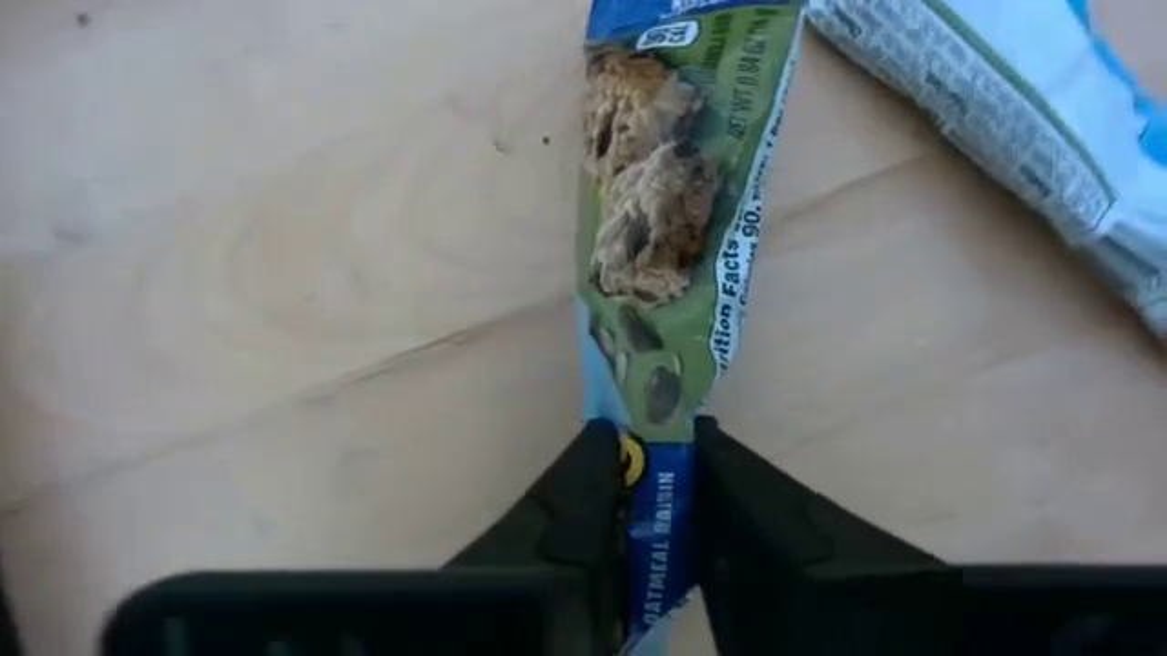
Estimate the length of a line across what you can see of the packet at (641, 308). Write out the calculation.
Real span: about 2.6 cm
Endpoints: (576, 296), (741, 328)
Span in the image = sqrt((741 - 576)^2 + (328 - 296)^2) = 168 px
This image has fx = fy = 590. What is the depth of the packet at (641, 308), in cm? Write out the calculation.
Depth = focal length * real span / span in the image = 590 * 2.6 / 168 = 9.1 cm
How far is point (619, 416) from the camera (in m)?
0.089
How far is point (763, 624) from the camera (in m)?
0.067
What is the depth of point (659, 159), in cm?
9.1
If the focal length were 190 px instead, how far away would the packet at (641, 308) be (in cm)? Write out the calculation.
Depth = focal length * real span / span in the image = 190 * 2.6 / 168 = 2.9 cm
